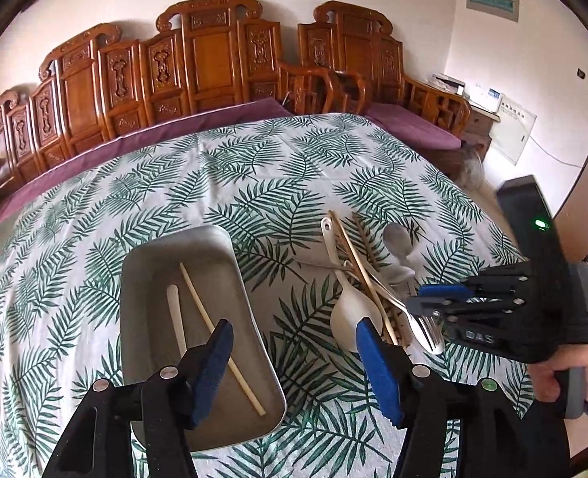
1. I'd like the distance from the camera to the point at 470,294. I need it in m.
0.176
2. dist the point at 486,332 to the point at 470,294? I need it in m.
0.074
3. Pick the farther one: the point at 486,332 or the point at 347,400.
point at 347,400
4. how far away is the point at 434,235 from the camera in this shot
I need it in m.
0.344
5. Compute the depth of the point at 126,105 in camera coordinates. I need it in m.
0.876
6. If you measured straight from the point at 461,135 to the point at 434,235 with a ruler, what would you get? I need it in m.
1.151
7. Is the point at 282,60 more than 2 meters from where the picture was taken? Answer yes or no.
no
